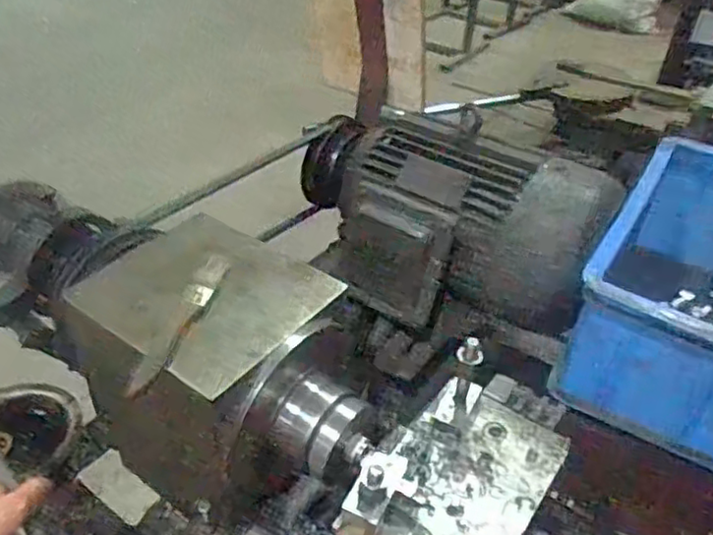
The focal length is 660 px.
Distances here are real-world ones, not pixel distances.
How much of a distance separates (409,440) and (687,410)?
0.864 ft

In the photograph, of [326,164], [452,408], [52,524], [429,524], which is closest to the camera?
[429,524]

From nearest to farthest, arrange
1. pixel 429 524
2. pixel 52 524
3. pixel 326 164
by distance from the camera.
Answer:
pixel 429 524, pixel 52 524, pixel 326 164

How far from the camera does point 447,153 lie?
75.4 cm

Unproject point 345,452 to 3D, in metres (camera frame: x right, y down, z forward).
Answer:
(-0.008, 0.139, 0.493)

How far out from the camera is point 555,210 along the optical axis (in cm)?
69.6

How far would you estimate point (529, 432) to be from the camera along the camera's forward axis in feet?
1.835

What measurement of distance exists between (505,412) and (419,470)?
0.103 metres

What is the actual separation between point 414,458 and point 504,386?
13.5 cm

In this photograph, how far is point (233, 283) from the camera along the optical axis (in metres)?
0.542

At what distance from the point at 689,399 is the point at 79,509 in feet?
2.049

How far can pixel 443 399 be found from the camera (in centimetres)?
56.3

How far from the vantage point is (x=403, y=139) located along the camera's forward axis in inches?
30.04

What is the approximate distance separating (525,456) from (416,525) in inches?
4.47

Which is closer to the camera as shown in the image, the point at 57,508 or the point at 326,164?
the point at 57,508

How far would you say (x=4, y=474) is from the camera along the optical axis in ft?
1.835

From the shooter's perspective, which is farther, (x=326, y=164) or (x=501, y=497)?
(x=326, y=164)

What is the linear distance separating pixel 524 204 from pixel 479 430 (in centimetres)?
26.0

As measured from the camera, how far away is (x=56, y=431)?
723mm

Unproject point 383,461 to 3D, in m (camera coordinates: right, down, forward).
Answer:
(0.019, 0.143, 0.485)

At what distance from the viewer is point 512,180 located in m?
0.725

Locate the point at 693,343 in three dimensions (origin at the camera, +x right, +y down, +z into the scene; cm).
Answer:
(30.1, 6.8, 60.2)

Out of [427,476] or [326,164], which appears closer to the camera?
[427,476]
